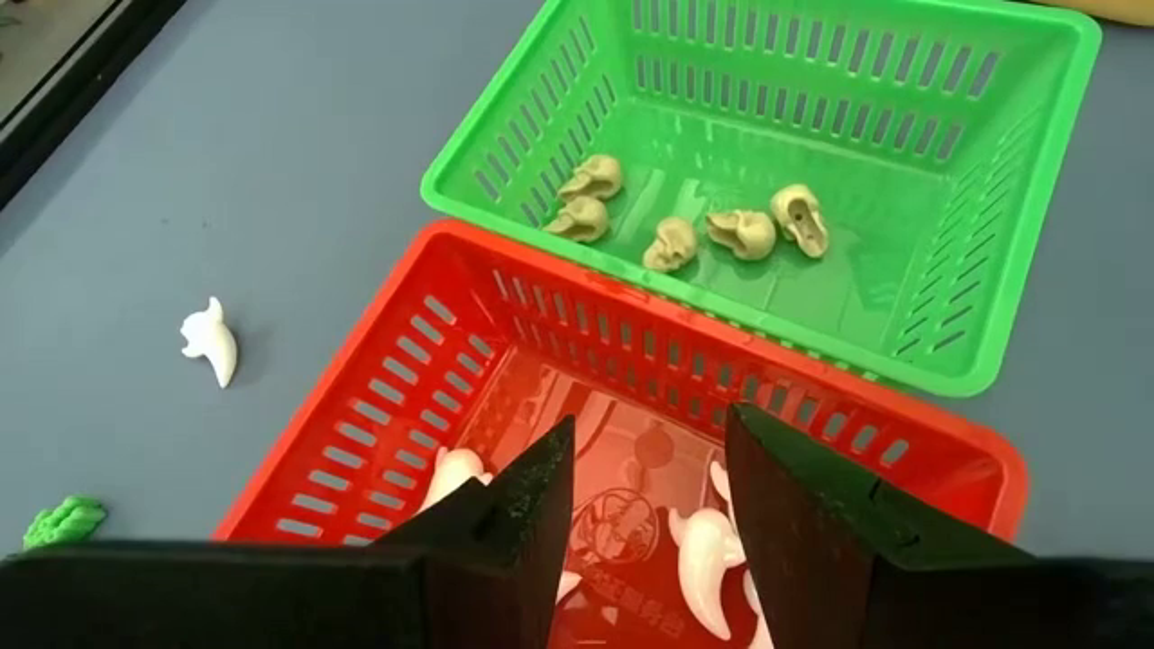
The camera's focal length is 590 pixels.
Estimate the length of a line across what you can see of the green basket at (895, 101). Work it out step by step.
Real size ~ 15.6 cm
Edge pixels: (513, 53), (1043, 216)
Size in pixels = sqrt((1043 - 513)**2 + (216 - 53)**2) = 554 px
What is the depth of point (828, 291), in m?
0.20
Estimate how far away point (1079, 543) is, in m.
0.16
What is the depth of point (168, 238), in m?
0.28
